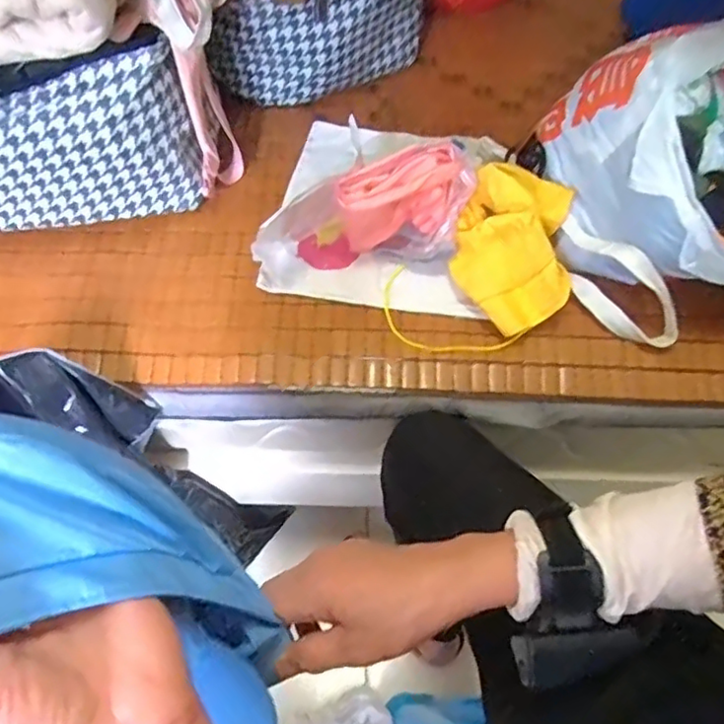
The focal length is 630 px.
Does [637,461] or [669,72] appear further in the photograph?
[637,461]

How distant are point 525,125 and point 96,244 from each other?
60.3 cm

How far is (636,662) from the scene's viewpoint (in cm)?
48.1

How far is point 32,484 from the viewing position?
27.1cm

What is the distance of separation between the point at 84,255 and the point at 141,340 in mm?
152

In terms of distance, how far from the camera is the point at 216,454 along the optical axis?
81.6 centimetres

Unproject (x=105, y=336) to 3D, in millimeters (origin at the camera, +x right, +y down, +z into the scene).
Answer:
(-291, -28, 716)

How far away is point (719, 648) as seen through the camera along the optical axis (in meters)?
0.463

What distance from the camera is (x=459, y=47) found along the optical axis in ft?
3.525

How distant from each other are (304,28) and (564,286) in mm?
483

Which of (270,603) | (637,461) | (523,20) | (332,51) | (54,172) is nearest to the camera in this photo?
(270,603)

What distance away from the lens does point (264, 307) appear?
73.2 centimetres

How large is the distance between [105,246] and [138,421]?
0.246 metres

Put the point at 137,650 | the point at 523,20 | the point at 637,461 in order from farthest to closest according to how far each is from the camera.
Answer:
the point at 523,20 → the point at 637,461 → the point at 137,650

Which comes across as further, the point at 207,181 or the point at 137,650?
the point at 207,181

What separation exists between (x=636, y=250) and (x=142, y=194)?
0.564 m

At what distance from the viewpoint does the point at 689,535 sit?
1.167 feet

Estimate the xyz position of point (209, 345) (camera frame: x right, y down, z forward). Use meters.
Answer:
(-0.171, -0.018, 0.709)

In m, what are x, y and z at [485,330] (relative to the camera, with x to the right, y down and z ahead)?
(0.139, -0.035, 0.711)

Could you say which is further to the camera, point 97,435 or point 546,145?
point 546,145

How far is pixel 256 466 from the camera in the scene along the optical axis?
2.747ft

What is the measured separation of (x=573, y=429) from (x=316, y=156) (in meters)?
0.491

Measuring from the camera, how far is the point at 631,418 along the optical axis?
0.721 meters
